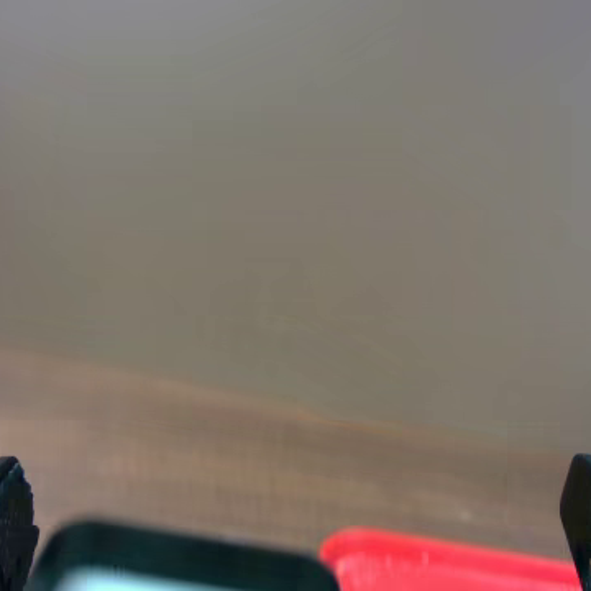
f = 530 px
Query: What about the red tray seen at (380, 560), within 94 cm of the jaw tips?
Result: Yes.
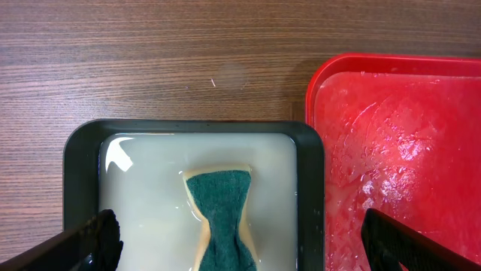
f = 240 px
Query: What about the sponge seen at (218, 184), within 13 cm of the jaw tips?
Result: Yes.
